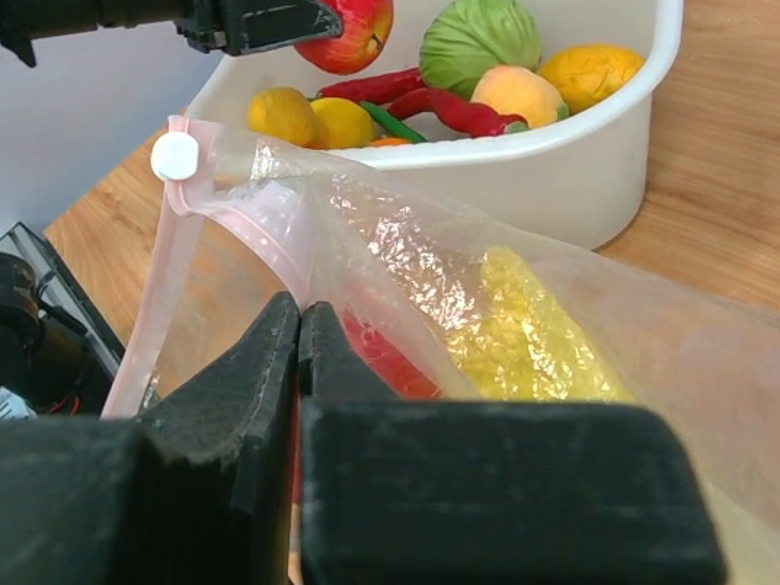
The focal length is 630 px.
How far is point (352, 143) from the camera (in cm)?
55.4
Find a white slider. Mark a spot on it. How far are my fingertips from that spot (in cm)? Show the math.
Where the fingertips would meet: pixel (301, 309), depth ≈ 14.9 cm
White slider: pixel (175, 156), depth ≈ 18.9 cm
Ahead = object depth - fingertip depth = 18.9 - 14.9 = 4.0 cm
Right of the fingertips ≈ -4.0 cm
Down from the fingertips ≈ -4.1 cm
Total distance = √(ahead² + right² + down²) = √(4.0² + (-4.0)² + (-4.1)²) = 7.0 cm
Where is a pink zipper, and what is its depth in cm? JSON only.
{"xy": [219, 201], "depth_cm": 18.1}
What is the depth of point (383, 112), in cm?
55.5
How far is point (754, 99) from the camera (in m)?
0.464
